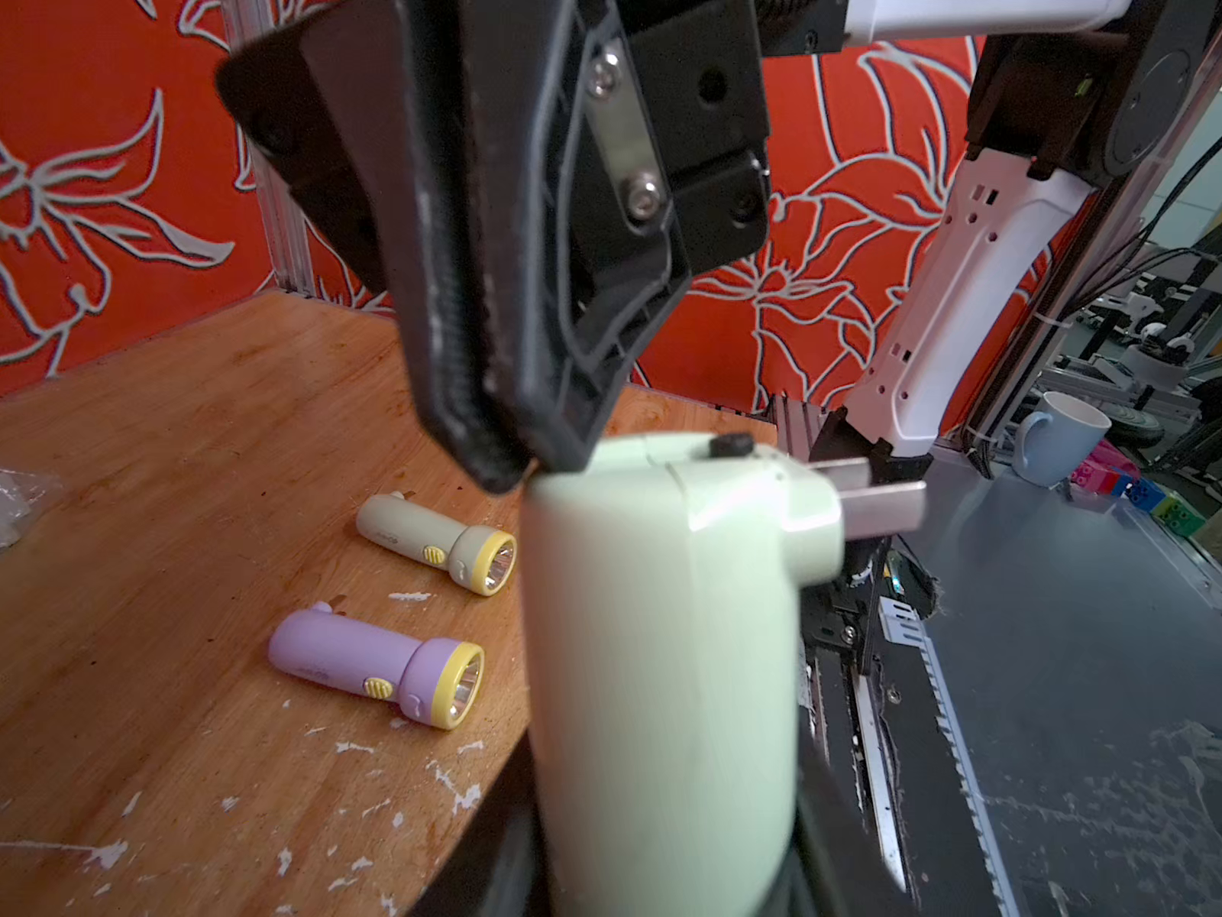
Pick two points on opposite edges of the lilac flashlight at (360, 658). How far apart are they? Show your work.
Physical size ≈ 12.5 cm
Opposite edges: (273, 635), (477, 691)
Size in the image = √((477 - 273)² + (691 - 635)²) = 212 px
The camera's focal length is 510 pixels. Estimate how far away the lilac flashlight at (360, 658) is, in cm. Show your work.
Depth = focal length × physical size / size in the image = 510 × 12.5 / 212 = 30.1 cm
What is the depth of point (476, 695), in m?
0.337
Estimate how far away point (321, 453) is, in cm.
47.8
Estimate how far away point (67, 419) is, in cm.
44.6
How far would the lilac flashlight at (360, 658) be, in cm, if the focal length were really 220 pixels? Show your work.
Depth = focal length × physical size / size in the image = 220 × 12.5 / 212 = 13.0 cm
